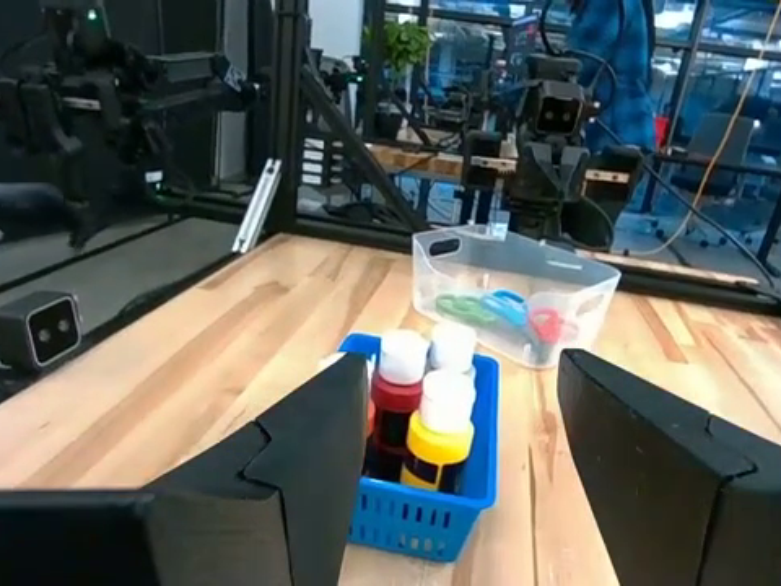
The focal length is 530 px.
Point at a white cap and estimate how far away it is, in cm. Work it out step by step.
Position in the image: (404, 347)
Edges: (399, 385), (406, 331)
Apparent size = sqrt((406 - 399)^2 + (385 - 331)^2) = 54 px
Real size ≈ 3.1 cm
Depth = focal length * real size / apparent size = 530 * 3.1 / 54 = 30.4 cm
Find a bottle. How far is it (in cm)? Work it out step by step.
Position in the image: (440, 433)
Edges: (411, 424), (473, 436)
Apparent size = sqrt((473 - 411)^2 + (436 - 424)^2) = 63 px
Real size ≈ 3.3 cm
Depth = focal length * real size / apparent size = 530 * 3.3 / 63 = 27.8 cm
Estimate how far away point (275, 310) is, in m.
0.55
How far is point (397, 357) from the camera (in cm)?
29.6
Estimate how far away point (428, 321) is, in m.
0.57
